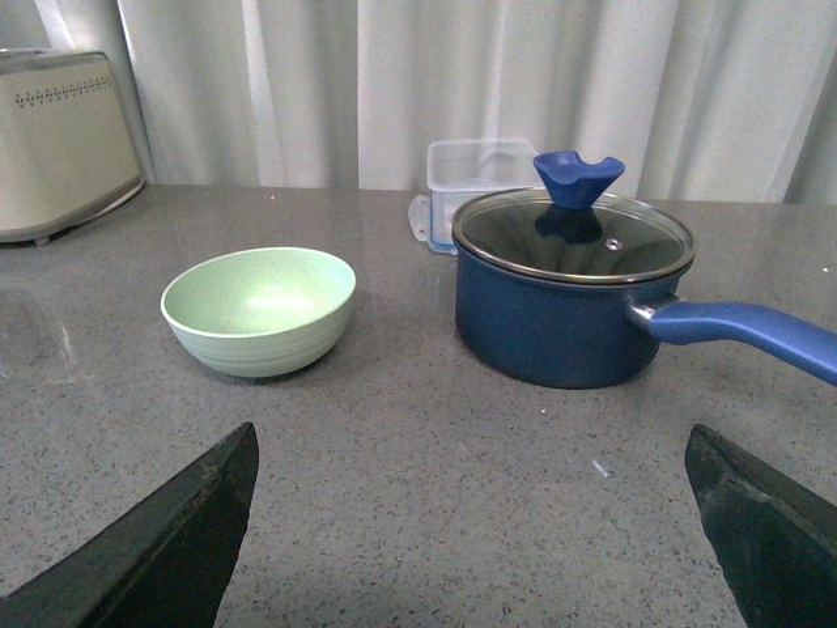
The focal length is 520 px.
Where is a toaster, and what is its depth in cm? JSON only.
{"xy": [71, 164], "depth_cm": 59.9}
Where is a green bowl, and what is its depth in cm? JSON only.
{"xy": [256, 313], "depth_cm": 42.3}
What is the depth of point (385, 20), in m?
0.626
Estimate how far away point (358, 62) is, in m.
0.656
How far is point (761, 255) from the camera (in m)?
0.560
